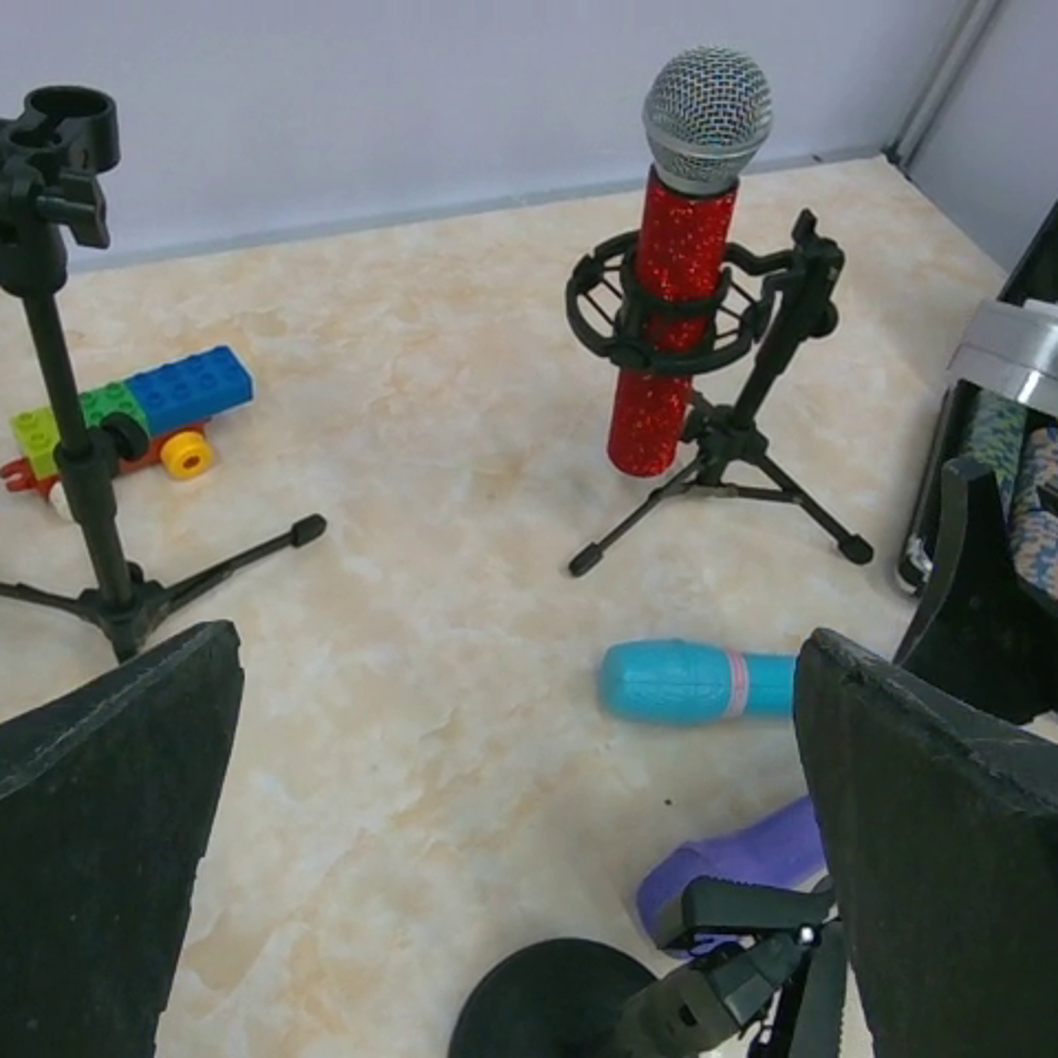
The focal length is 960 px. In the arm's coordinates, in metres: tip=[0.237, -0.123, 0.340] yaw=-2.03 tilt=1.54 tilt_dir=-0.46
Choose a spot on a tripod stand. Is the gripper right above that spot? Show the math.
Tripod stand: at (47, 148)
Spot straight below the gripper: (387, 1049)
Offset right in the image: about -0.135 m
Offset up in the image: about 0.192 m
Image right, in the arm's axes = (cos(yaw), sin(yaw)) = (cos(-2.03), sin(-2.03)) = (-0.443, -0.896)
Image up, in the arm's axes = (-sin(yaw), cos(yaw)) = (0.896, -0.443)
Move = offset right * image right + offset up * image up = -0.135 * (-0.443, -0.896) + 0.192 * (0.896, -0.443) = (0.232, 0.036) m
Goal = tip + move = (0.237, -0.123) + (0.232, 0.036) = (0.469, -0.087) m
Distance to move = sqrt(0.232^2 + 0.036^2) = 0.235 m
Lined up (within 0.02 m)? 0.235 >= 0.02, so no
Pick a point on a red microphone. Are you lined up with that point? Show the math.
Red microphone: at (708, 98)
Spot straight below the gripper: (387, 1049)
Offset right in the image: about 0.085 m
Offset up in the image: about 0.283 m
Image right, in the arm's axes = (cos(yaw), sin(yaw)) = (cos(-2.03), sin(-2.03)) = (-0.443, -0.896)
Image up, in the arm's axes = (-sin(yaw), cos(yaw)) = (0.896, -0.443)
Move = offset right * image right + offset up * image up = 0.085 * (-0.443, -0.896) + 0.283 * (0.896, -0.443) = (0.216, -0.202) m
Goal = tip + move = (0.237, -0.123) + (0.216, -0.202) = (0.453, -0.325) m
Distance to move = sqrt(0.216^2 + (-0.202)^2) = 0.296 m
Lined up (within 0.02 m)? 0.296 >= 0.02, so no
